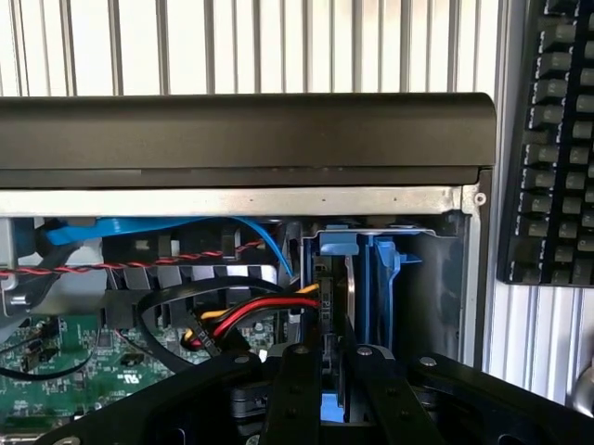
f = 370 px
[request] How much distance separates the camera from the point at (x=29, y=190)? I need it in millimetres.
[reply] 144 millimetres
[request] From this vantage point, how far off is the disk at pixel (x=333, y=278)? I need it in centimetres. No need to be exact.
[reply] 17 centimetres
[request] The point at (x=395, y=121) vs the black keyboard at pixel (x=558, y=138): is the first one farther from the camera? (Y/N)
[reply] N
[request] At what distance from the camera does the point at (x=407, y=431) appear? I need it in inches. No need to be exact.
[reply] 3 inches
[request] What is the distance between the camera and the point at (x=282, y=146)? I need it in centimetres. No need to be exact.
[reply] 14 centimetres
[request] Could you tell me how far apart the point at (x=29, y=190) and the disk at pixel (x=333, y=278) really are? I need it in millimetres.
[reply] 131 millimetres
